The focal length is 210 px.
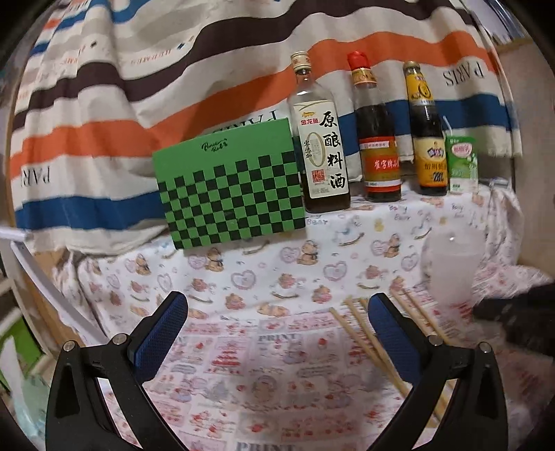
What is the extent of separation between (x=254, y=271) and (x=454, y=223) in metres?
0.345

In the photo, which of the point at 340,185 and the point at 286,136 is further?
the point at 340,185

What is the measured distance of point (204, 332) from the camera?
300 mm

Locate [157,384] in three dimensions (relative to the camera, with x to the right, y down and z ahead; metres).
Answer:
(-0.157, 0.202, 0.194)

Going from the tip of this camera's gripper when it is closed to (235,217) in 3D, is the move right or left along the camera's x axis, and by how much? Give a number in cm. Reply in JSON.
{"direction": "left", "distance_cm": 4.9}

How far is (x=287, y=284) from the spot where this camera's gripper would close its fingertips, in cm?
18.0

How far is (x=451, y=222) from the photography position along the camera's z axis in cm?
27.3

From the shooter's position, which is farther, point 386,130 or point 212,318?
point 212,318

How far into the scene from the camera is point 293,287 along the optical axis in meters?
0.306

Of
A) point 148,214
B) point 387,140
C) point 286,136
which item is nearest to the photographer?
point 286,136

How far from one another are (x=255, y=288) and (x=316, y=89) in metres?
0.305

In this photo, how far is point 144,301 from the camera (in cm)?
31.5

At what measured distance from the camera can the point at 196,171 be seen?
0.761 ft

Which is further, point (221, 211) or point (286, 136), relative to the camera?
point (221, 211)

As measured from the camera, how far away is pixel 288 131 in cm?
22.0

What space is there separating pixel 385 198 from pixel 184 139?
0.333m

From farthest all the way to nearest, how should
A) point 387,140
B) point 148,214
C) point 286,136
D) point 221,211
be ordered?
point 148,214 → point 387,140 → point 221,211 → point 286,136

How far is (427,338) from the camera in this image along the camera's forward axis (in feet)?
0.199

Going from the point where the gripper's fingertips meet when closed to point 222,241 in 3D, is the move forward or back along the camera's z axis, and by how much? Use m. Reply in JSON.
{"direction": "forward", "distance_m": 0.131}

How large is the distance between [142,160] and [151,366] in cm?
32.5

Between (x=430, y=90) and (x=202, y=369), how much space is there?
0.604 m

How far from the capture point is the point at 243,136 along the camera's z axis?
221 millimetres

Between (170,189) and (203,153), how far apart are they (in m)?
0.062

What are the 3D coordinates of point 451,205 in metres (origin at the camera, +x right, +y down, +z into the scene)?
(0.295, -0.045, 0.266)

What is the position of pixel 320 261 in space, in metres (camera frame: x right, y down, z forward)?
(0.063, 0.041, 0.295)

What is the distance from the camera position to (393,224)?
0.279 metres

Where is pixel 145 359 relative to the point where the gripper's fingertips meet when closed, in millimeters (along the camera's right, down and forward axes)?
(-50, 15, -71)
